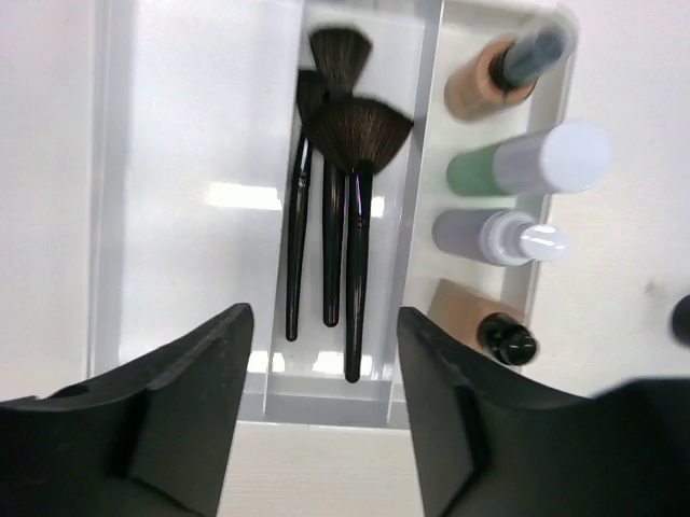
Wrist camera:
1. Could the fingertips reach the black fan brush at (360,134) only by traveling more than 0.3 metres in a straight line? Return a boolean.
false
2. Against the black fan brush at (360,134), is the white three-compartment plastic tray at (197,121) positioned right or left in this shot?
left
